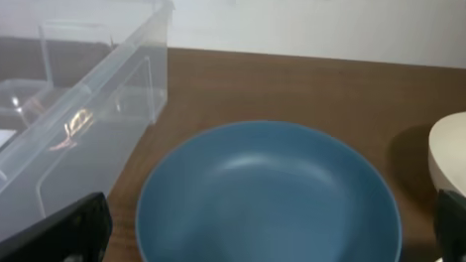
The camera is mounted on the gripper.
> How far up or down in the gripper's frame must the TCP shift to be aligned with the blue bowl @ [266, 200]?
down 15.6 cm
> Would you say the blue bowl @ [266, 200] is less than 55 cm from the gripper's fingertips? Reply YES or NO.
YES
